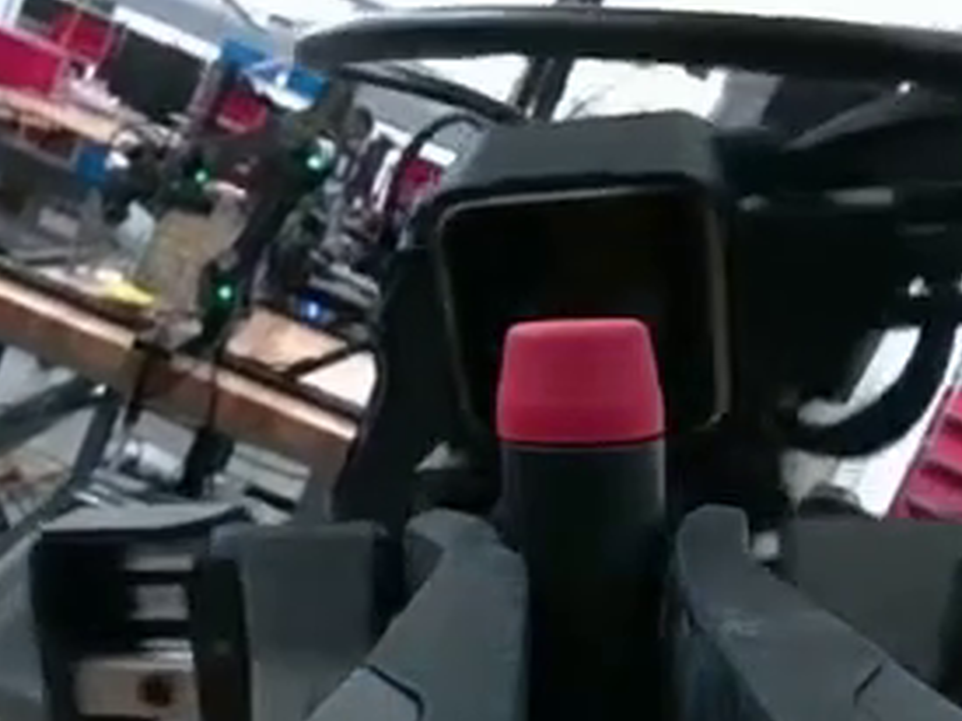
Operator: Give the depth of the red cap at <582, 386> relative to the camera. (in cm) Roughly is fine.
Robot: Looks like 9 centimeters.
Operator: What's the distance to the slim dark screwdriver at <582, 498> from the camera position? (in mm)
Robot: That's 95 millimeters.
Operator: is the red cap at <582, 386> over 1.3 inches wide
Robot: no
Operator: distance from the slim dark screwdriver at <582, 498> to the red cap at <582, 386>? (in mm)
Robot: I get 9 millimeters.
